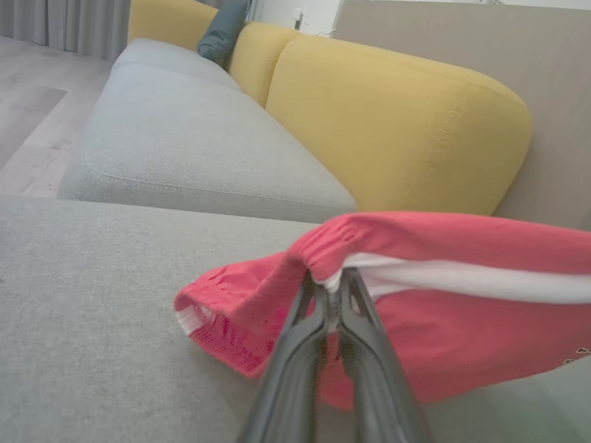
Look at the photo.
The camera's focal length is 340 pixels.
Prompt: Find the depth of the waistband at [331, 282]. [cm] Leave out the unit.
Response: 9.4

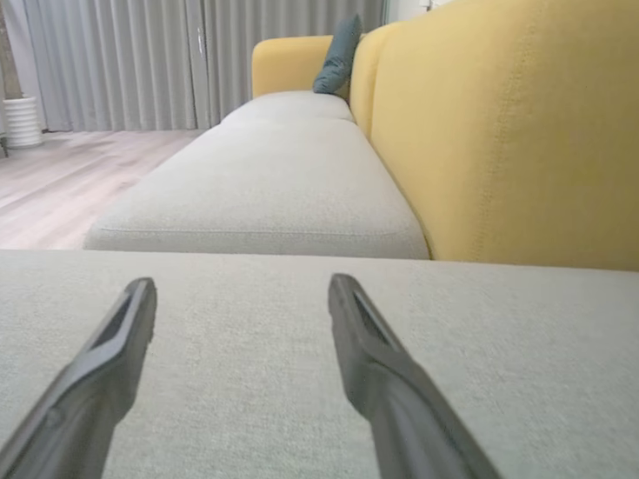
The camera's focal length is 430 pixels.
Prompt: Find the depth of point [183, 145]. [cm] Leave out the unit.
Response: 306.6

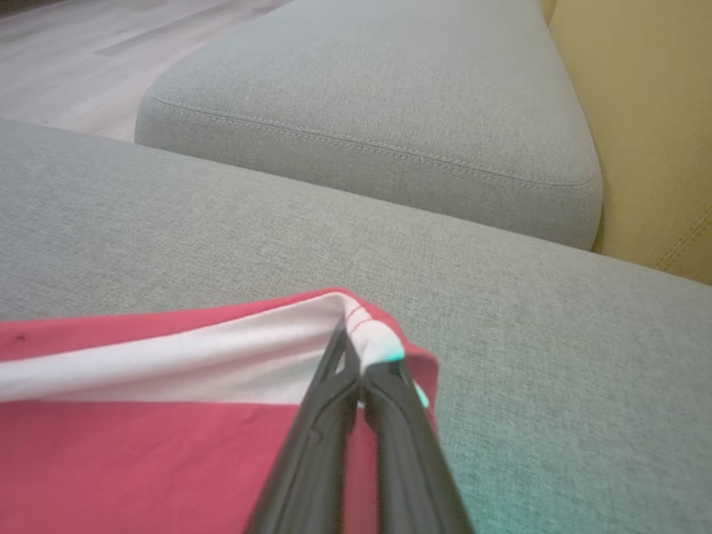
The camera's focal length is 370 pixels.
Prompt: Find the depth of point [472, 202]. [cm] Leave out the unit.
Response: 38.0

